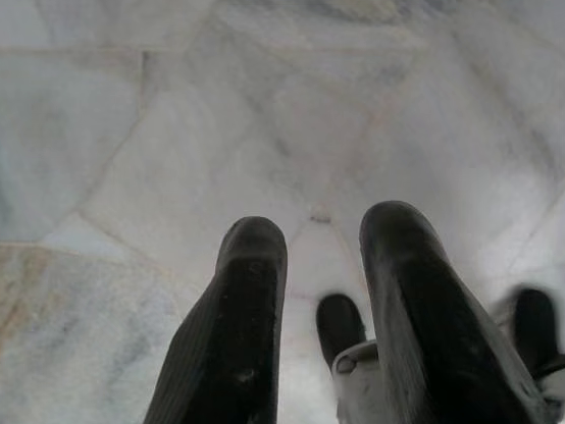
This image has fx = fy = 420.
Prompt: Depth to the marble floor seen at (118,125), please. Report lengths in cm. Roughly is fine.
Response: The marble floor seen at (118,125) sits about 68 cm away.

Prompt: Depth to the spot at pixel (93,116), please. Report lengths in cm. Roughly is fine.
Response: The spot at pixel (93,116) sits about 68 cm away.

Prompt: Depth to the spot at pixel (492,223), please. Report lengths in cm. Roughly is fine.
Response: The spot at pixel (492,223) sits about 64 cm away.

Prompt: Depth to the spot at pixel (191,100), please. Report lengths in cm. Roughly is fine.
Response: The spot at pixel (191,100) sits about 67 cm away.

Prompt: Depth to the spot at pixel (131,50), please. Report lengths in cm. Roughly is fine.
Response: The spot at pixel (131,50) sits about 68 cm away.

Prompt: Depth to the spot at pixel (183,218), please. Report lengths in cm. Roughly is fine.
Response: The spot at pixel (183,218) sits about 66 cm away.

